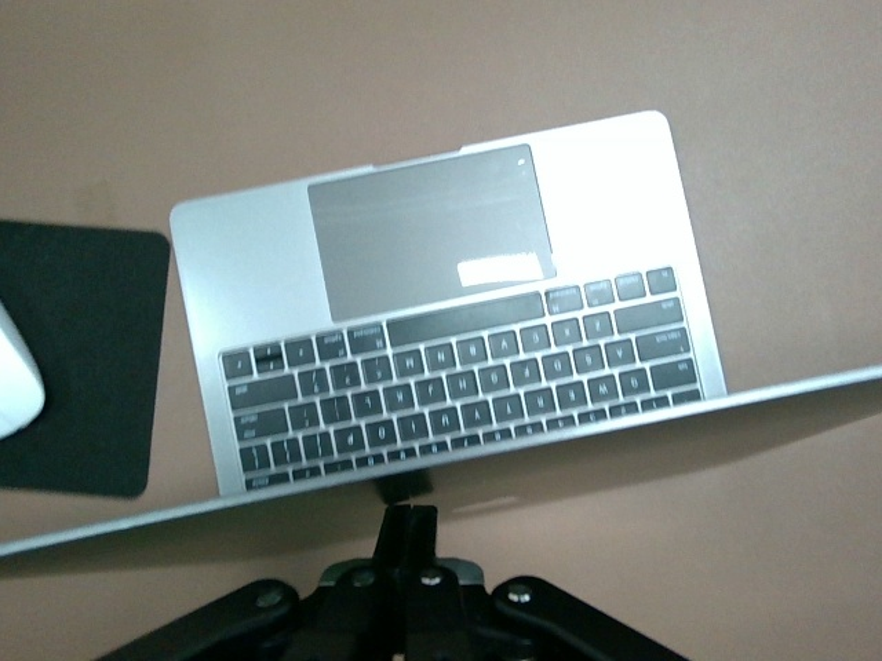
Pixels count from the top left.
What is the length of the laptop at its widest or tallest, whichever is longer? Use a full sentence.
The span of the laptop along its longest direction is 302 millimeters.

